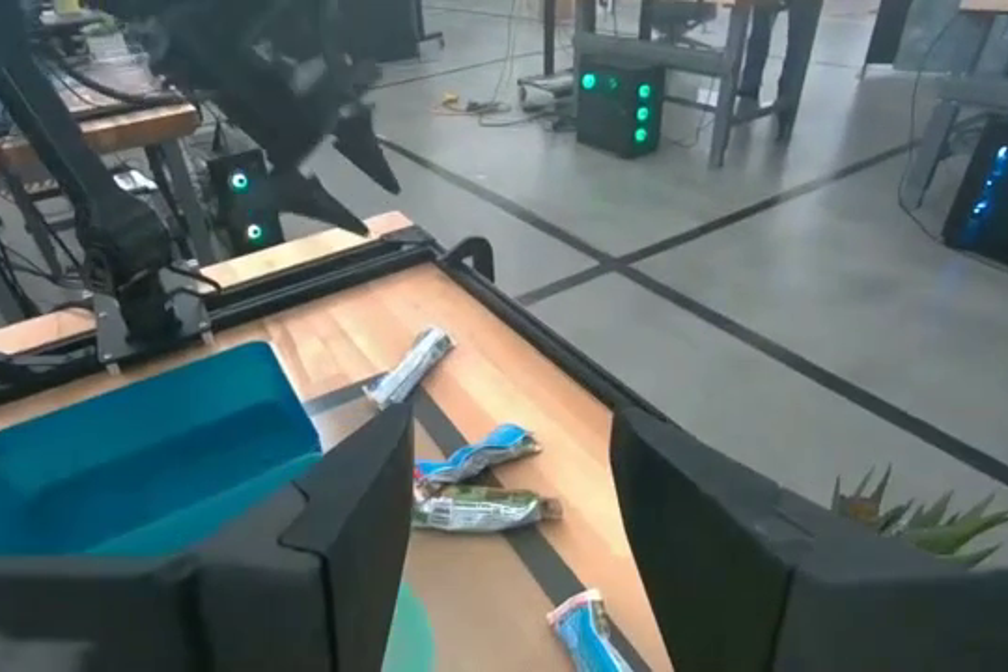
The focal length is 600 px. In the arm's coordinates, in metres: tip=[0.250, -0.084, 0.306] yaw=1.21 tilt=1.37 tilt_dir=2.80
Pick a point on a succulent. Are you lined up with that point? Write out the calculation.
Succulent: pixel (939, 531)
Where the gripper would land, going straight down: below the image
Gap right in the image: about 0.230 m
Gap up in the image: about 0.130 m
Image right, in the arm's axes = (cos(yaw), sin(yaw)) = (cos(1.21), sin(1.21)) = (0.353, 0.936)
Image up, in the arm's axes = (-sin(yaw), cos(yaw)) = (-0.936, 0.353)
Move = gap right * image right + gap up * image up = 0.230 * (0.353, 0.936) + 0.130 * (-0.936, 0.353) = (-0.040, 0.261) m
Target = tip + move = (0.250, -0.084) + (-0.040, 0.261) = (0.210, 0.177) m
Distance to move = sqrt((-0.040)^2 + 0.261^2) = 0.264 m
Lined up (within 0.02 m)? 0.264 >= 0.02, so no
